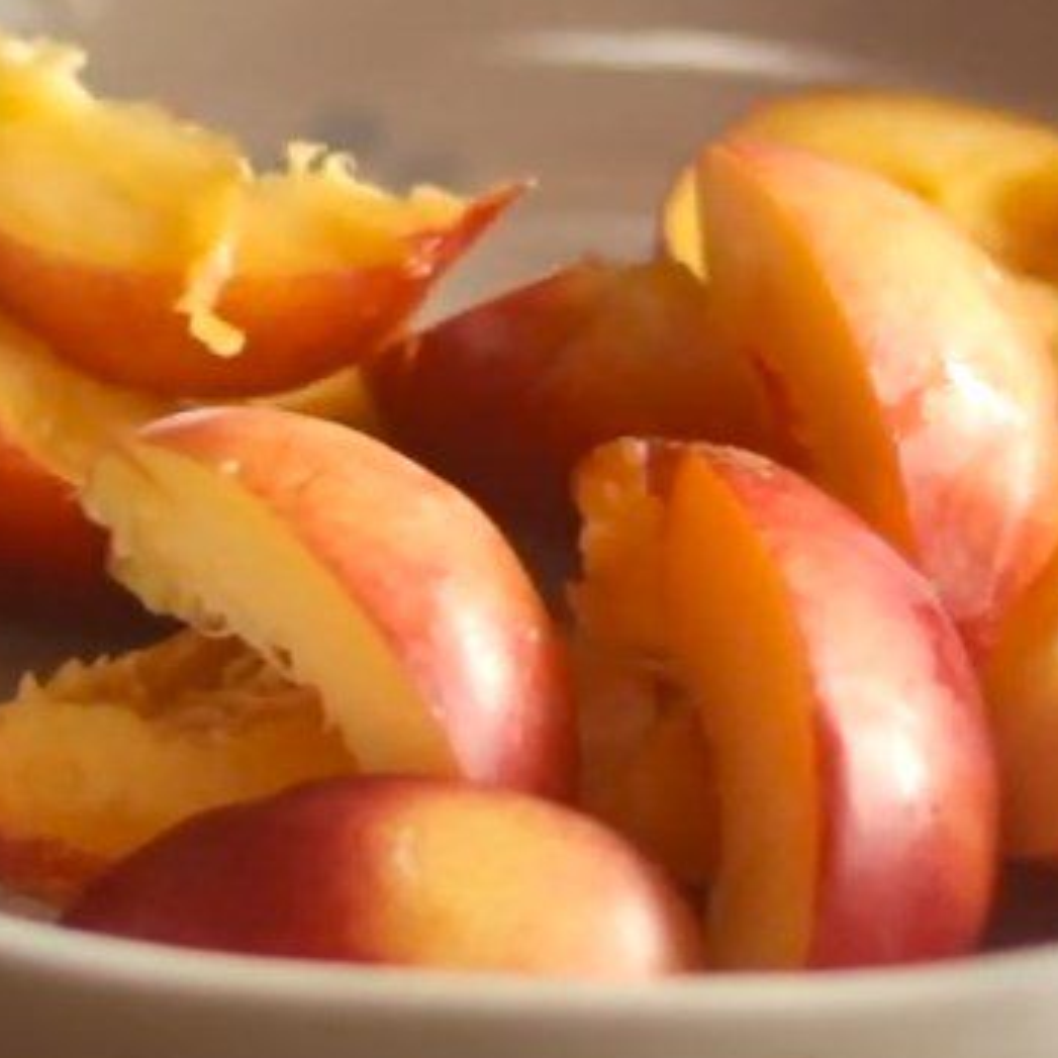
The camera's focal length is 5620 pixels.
The distance between the lens and the sliced peach located at column 404, row 883 is 48.7 cm.
Of the peach slice in bowl located at column 159, row 228 and the point at column 313, row 1, the more remote from the camera is the point at column 313, row 1.
The z-distance from the camera to the point at column 829, row 886 is 50.2 cm.
